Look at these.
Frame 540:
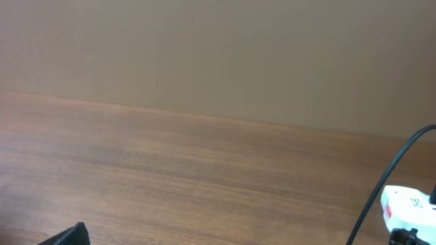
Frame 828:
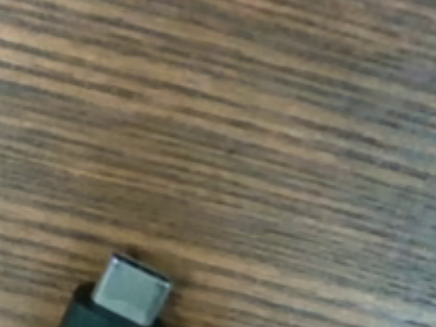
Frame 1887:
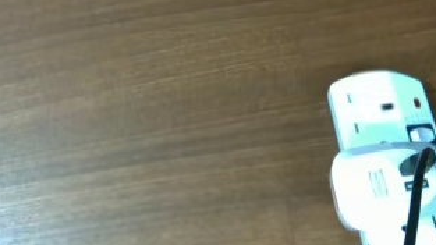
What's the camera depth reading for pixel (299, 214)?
0.325 m
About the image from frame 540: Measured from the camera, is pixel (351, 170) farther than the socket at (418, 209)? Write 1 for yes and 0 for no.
1
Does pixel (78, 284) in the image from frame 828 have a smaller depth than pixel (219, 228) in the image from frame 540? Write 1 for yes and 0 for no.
1
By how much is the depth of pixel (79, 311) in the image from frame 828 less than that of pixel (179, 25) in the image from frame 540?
0.500 m
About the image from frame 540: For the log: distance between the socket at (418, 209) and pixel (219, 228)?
0.213 m
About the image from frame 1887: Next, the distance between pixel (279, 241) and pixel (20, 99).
0.245 m
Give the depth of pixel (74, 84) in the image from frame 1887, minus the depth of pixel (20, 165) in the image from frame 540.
-0.081 m
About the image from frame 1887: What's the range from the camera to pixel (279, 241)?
0.322 m
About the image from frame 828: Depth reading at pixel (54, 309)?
0.084 m
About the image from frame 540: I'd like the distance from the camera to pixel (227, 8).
0.546 m
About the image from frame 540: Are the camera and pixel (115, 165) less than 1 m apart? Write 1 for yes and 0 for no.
1
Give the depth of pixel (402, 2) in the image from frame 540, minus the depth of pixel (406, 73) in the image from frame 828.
0.394 m
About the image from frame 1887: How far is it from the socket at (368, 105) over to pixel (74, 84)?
0.237 m
